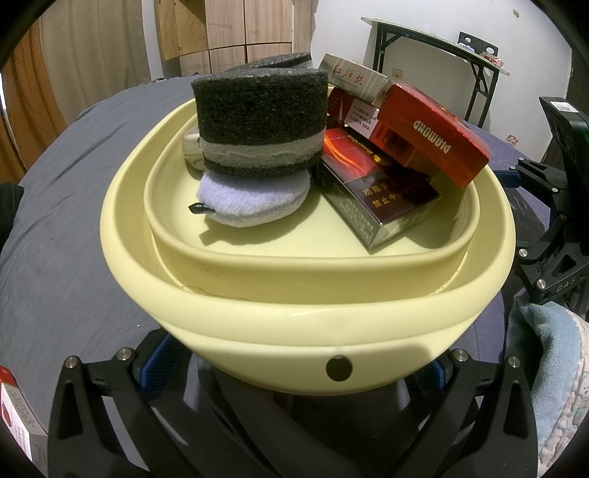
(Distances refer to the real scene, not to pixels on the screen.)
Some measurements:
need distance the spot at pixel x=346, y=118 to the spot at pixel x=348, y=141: approximately 0.020 metres
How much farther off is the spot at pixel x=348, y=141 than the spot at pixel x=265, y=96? approximately 0.066 metres
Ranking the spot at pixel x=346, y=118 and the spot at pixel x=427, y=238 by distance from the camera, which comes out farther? the spot at pixel x=346, y=118
